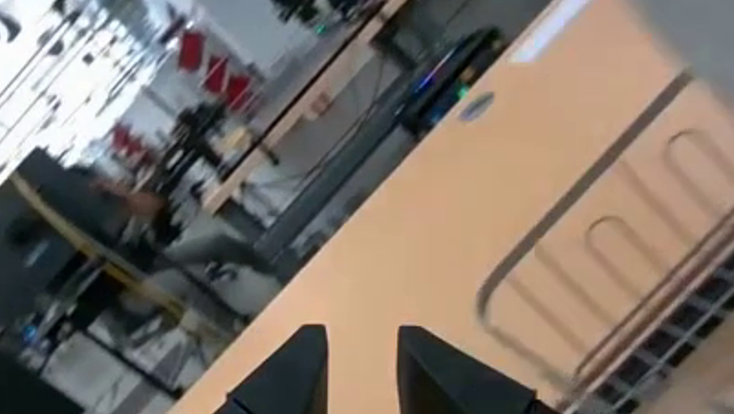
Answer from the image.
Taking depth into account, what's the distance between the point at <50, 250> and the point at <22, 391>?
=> I get 234cm.
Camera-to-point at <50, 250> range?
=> Looks like 231cm.
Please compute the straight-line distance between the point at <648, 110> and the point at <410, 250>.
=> roughly 50cm
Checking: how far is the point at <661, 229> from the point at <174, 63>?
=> approx 367cm
